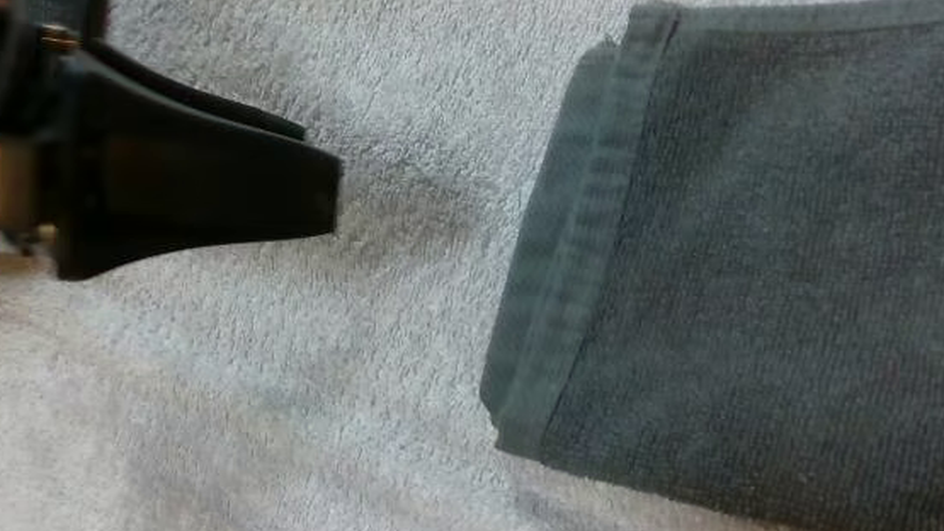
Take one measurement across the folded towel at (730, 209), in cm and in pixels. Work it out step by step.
True size ≈ 16.1 cm
Endpoints: (730, 7), (730, 513)
Size in pixels = 513 − 7 = 506 px
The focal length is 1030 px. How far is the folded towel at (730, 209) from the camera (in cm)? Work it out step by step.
Distance = focal length × true size ÷ size in pixels = 1030 × 16.1 ÷ 506 = 32.8 cm
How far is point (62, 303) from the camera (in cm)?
44.7
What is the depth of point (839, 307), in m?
0.29
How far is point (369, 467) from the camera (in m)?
0.37
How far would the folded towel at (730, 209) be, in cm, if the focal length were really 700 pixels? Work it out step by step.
Distance = focal length × true size ÷ size in pixels = 700 × 16.1 ÷ 506 = 22.3 cm
